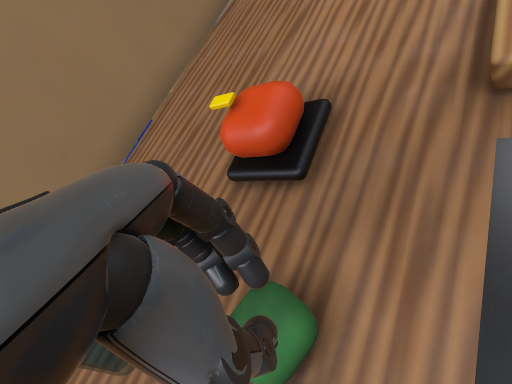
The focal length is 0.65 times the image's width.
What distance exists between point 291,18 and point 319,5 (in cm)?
4.5

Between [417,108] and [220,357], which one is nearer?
[220,357]

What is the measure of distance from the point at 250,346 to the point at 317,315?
0.104 meters

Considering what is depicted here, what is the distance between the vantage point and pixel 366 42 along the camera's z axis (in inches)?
13.98

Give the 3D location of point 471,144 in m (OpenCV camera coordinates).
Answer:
(0.144, -0.032, 0.224)

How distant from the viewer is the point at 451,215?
8.08 inches

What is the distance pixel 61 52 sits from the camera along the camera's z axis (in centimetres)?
46.4

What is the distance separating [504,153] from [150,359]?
0.229m

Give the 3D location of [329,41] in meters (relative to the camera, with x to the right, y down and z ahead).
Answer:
(0.087, -0.178, 0.397)

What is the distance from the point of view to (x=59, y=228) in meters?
0.071

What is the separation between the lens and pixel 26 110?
0.433 meters

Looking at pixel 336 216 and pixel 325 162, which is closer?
pixel 336 216

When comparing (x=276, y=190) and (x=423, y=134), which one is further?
(x=276, y=190)

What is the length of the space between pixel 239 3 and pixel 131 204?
0.680m

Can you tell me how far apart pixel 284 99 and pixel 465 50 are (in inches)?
5.97

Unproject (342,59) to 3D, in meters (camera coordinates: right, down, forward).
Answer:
(0.093, -0.143, 0.362)

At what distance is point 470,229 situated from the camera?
195 millimetres

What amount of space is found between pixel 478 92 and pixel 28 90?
49.8 cm

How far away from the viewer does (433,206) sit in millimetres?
215

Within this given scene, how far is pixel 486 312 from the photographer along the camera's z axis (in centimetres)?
16.9

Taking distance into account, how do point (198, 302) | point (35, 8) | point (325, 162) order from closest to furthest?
point (198, 302)
point (325, 162)
point (35, 8)

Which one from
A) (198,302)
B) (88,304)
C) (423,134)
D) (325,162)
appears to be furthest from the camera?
(325,162)

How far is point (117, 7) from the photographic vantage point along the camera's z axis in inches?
20.63
